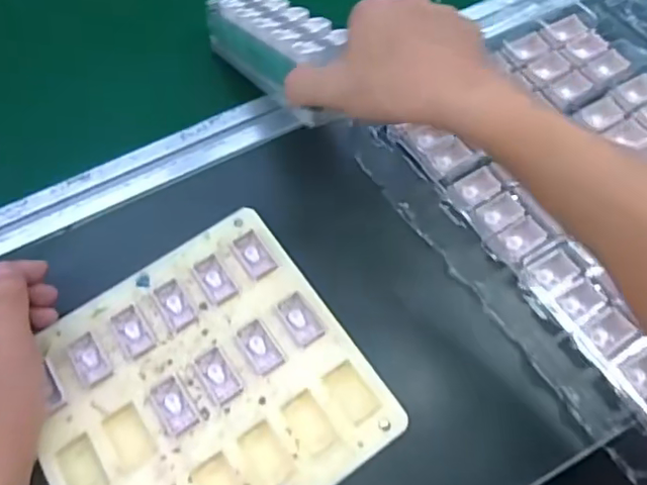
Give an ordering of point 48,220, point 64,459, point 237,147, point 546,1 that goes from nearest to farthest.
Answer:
point 64,459 < point 48,220 < point 237,147 < point 546,1

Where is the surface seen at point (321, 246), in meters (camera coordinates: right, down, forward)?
(-0.003, 0.001, 0.449)

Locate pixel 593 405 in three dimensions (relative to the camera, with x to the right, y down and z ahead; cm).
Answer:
(16.8, 10.1, 41.0)

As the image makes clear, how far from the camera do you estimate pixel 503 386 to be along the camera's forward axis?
16.46 inches

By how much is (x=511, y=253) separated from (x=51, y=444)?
33.3 centimetres

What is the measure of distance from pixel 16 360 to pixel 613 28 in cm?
56.5

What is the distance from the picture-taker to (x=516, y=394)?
41.5cm

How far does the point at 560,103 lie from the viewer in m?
0.491

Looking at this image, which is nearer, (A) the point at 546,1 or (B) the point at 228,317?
(B) the point at 228,317

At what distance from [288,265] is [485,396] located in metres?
0.157

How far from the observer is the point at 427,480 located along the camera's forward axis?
0.410m

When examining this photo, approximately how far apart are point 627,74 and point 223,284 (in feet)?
1.227

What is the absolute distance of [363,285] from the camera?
442 millimetres

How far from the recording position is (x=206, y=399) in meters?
0.368

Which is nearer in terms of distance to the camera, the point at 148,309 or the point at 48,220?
the point at 148,309

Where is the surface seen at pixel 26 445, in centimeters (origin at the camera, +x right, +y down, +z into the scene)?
(-17.1, 11.6, 32.7)

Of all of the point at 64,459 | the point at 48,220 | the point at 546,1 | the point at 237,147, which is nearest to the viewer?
the point at 64,459

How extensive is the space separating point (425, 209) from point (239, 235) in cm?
14.3

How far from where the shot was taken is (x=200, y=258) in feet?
1.315

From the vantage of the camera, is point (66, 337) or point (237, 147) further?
point (237, 147)

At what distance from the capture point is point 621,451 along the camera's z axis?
40.2 centimetres

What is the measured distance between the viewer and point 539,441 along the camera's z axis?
407mm

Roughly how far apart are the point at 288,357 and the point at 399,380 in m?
0.088
